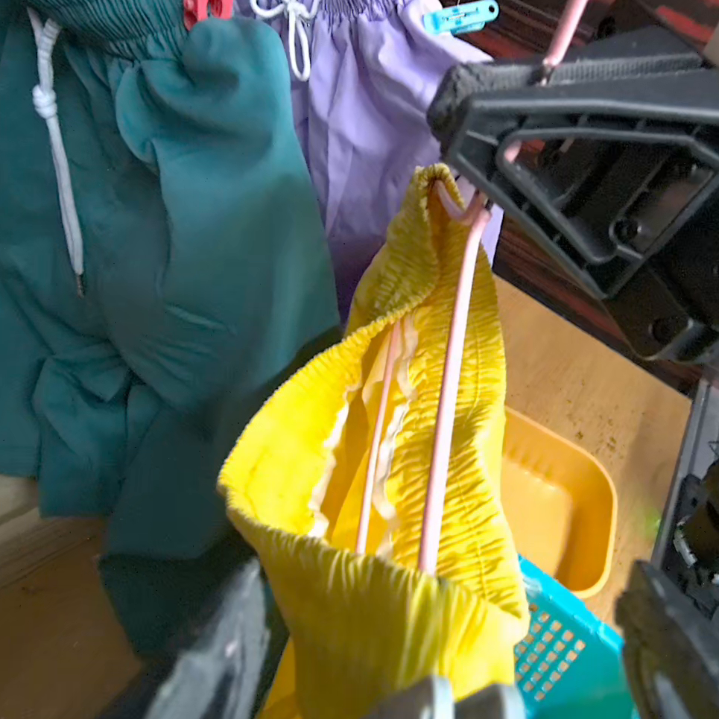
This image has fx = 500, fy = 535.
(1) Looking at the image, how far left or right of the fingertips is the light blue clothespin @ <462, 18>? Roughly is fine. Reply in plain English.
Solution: To be in line with the light blue clothespin @ <462, 18>, the fingertips should slide 2 cm to the right.
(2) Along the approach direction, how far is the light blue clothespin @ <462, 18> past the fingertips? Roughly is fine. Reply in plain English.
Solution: Looking down the gripper's axis, the fingertips are behind the light blue clothespin @ <462, 18> by 33 cm.
